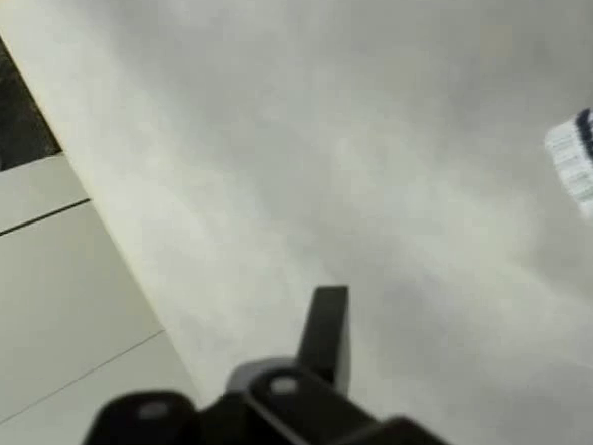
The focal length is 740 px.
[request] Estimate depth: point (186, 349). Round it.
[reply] 0.56 m.
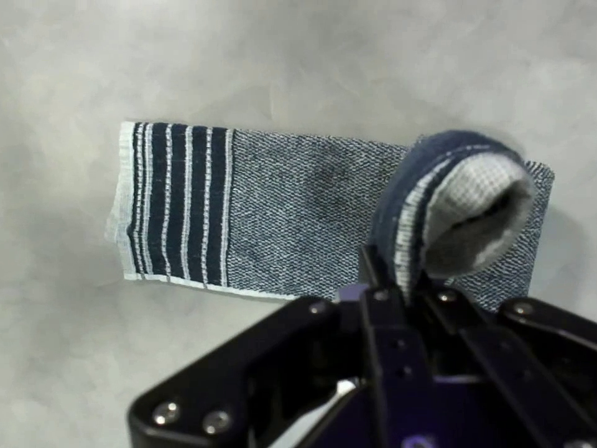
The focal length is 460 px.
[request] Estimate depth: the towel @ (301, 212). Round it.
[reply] 0.42 m.
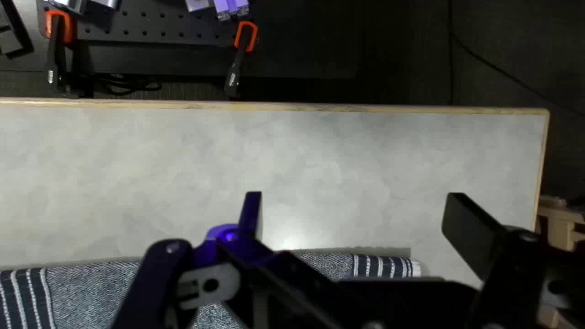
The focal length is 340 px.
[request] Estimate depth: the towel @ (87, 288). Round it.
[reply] 0.51 m.
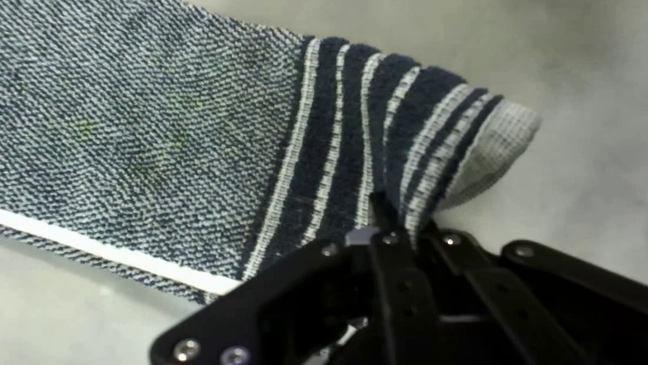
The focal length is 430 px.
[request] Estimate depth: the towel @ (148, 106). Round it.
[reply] 0.22 m.
